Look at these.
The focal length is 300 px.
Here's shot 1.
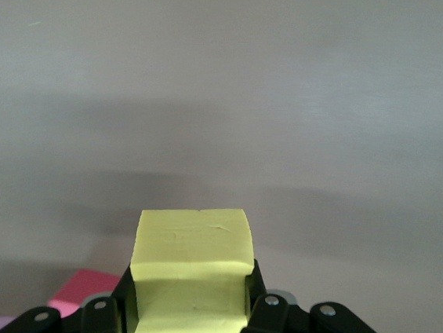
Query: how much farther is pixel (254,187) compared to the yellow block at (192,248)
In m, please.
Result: 0.178 m
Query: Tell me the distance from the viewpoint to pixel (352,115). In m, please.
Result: 0.300 m
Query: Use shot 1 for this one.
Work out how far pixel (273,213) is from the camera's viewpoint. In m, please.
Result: 0.321 m
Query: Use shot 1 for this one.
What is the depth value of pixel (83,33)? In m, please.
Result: 0.295 m
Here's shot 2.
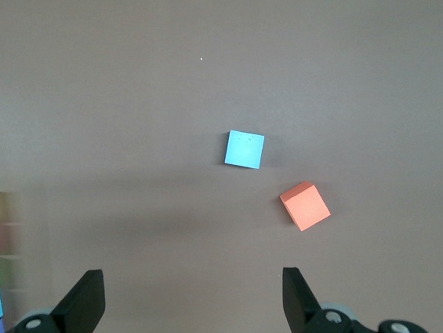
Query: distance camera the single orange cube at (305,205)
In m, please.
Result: 0.543 m
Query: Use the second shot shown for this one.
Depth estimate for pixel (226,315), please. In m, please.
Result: 0.619 m
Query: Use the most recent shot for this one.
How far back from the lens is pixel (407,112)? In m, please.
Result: 0.587 m
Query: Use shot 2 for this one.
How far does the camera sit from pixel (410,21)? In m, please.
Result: 0.573 m
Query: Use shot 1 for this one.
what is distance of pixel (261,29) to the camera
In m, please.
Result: 0.288 m
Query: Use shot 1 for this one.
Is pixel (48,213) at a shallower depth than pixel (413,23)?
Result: no
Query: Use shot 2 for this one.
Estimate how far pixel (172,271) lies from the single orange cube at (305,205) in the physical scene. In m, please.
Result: 0.293 m
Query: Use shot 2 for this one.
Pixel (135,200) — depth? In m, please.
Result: 0.598 m
